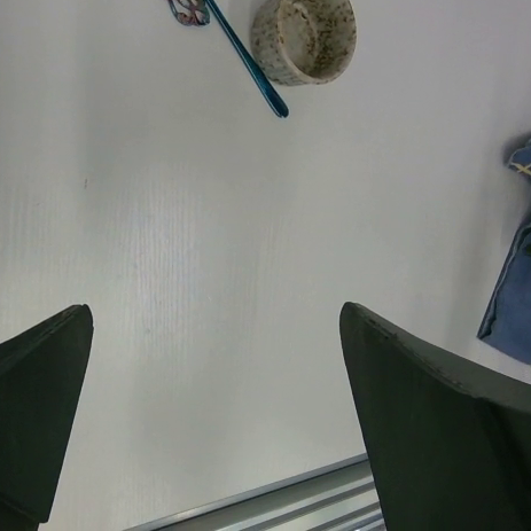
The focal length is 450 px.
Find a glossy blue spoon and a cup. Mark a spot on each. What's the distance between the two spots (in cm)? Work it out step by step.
Glossy blue spoon: at (270, 94), depth: about 34.1 cm
Cup: at (303, 29), depth: about 33.9 cm
Offset in the image plane: about 5.6 cm
Depth offset = 34.1 - 33.9 = 0.2 cm
Distance = sqrt(offset in the image plane^2 + depth offset^2) = sqrt(5.6^2 + 0.2^2) = 5.6 cm
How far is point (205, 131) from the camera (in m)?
0.323
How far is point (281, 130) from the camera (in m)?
0.353
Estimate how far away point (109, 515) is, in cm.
34.4
